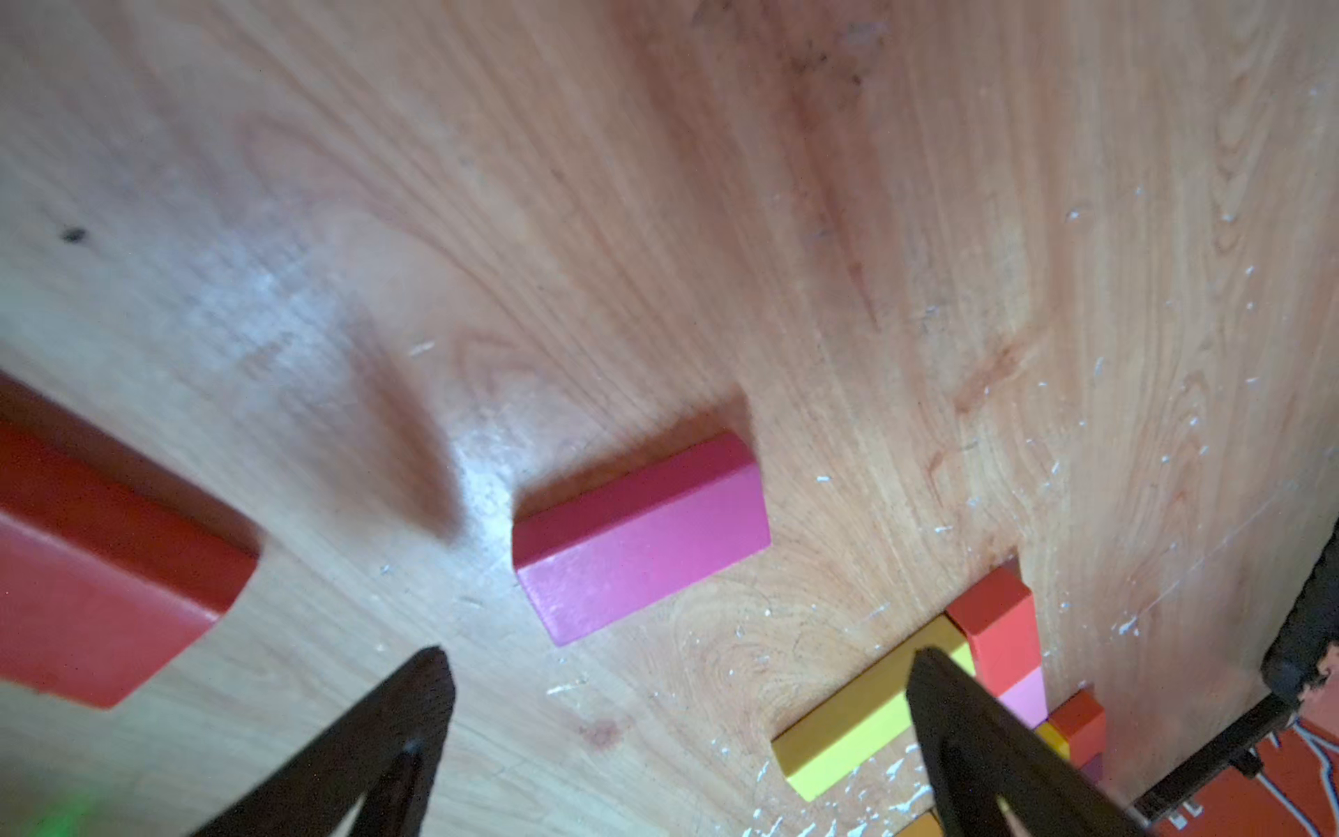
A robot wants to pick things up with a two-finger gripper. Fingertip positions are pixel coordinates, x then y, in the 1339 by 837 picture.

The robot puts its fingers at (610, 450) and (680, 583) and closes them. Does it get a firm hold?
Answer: Yes

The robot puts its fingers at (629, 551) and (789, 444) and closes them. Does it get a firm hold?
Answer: No

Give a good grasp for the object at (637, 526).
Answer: [[467, 589], [794, 474]]

